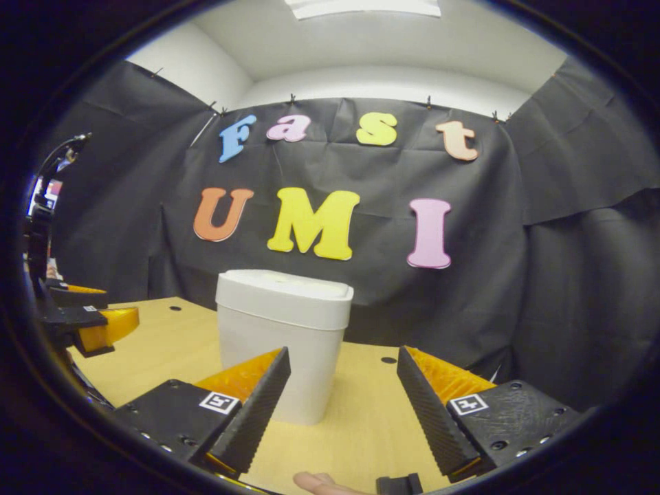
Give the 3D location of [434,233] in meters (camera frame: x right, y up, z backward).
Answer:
(0.383, 0.062, -0.739)

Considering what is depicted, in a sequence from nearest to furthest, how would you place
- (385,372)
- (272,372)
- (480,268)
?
1. (272,372)
2. (385,372)
3. (480,268)

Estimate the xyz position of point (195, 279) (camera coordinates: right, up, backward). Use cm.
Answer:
(-65.0, -16.5, -90.0)

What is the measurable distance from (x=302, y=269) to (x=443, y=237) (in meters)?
0.552

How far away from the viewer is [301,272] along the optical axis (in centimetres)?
83.9

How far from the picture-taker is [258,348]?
0.267 m

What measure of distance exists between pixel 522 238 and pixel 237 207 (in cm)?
123.6

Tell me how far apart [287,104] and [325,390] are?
1466mm

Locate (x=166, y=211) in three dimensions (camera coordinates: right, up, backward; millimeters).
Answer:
(-931, 238, -969)

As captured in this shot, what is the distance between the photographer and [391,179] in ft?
2.750

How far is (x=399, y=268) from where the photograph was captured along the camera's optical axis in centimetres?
76.1

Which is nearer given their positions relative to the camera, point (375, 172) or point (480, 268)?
point (480, 268)

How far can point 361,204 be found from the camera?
840mm

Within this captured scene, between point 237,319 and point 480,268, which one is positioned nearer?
point 237,319

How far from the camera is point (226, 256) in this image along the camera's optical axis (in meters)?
0.897

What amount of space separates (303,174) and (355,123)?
1.330ft

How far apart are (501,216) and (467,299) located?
0.409 metres

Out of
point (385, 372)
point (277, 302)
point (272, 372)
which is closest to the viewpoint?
point (272, 372)

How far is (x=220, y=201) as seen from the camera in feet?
3.139

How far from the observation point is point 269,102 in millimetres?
1089

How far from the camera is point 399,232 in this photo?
30.90 inches

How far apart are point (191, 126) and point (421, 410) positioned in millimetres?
1690

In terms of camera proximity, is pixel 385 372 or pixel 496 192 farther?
pixel 496 192
